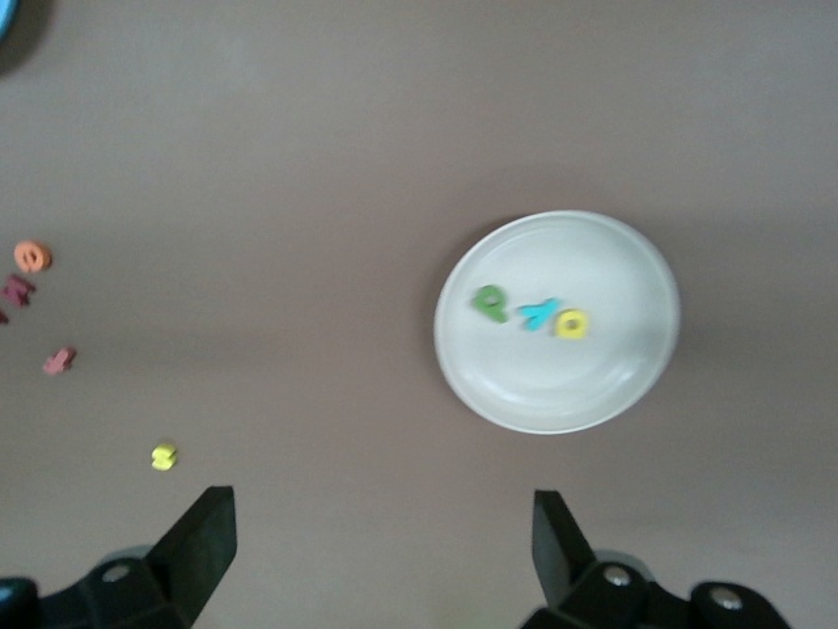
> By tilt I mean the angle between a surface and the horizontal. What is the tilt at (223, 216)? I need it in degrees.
0°
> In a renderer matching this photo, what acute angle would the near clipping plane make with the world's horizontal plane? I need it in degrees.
20°
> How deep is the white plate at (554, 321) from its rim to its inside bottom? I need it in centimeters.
2cm
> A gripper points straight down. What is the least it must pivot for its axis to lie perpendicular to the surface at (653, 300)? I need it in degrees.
34°
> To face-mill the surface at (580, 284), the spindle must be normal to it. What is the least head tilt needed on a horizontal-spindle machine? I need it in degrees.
89°
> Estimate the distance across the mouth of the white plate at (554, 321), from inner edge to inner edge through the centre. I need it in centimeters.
19cm
